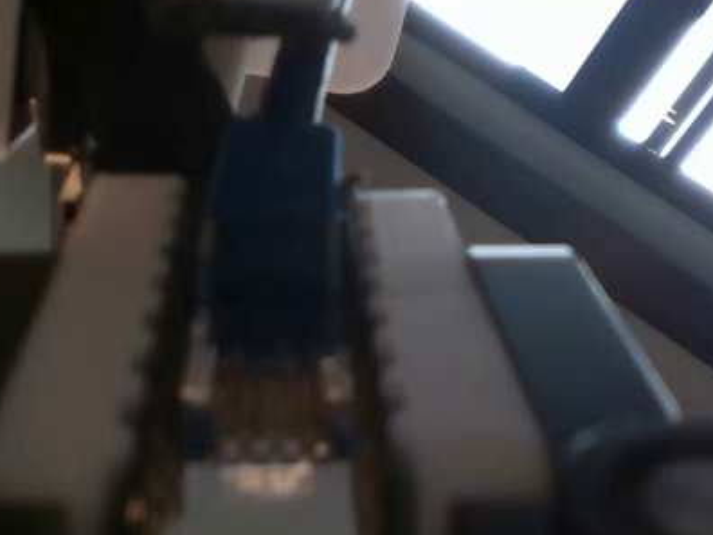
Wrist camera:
Prompt: Which is nearer in depth, the point at (469, 112) or the point at (431, 456)?
a. the point at (431, 456) b. the point at (469, 112)
Response: a. the point at (431, 456)

Prompt: So how far away from us is the point at (667, 27) in this picture?
a. 8.6 feet b. 5.1 feet
Response: a. 8.6 feet

Prompt: In the actual world, the point at (526, 170) is how far from the point at (415, 125)?
a. 0.4 feet b. 0.9 feet
Response: b. 0.9 feet

Prompt: Give me the depth of the point at (526, 170).
a. 17.0 feet b. 8.3 feet
Response: b. 8.3 feet

Prompt: Determine the distance from the point at (577, 101) to the point at (469, 112).
a. 0.5 feet b. 0.9 feet
Response: b. 0.9 feet

Prompt: What's the depth of the point at (415, 125) in this frame?
a. 2.7 feet b. 4.7 feet c. 8.2 feet d. 14.1 feet
Response: c. 8.2 feet

Prompt: What's the camera's distance to the point at (577, 101)?
a. 24.8 feet b. 8.6 feet c. 5.0 feet d. 14.6 feet
Response: b. 8.6 feet

Prompt: Roughly how far is the point at (431, 456) from the point at (523, 154) in the actual scene?
a. 5.0 feet b. 3.1 feet c. 8.2 feet
Response: c. 8.2 feet

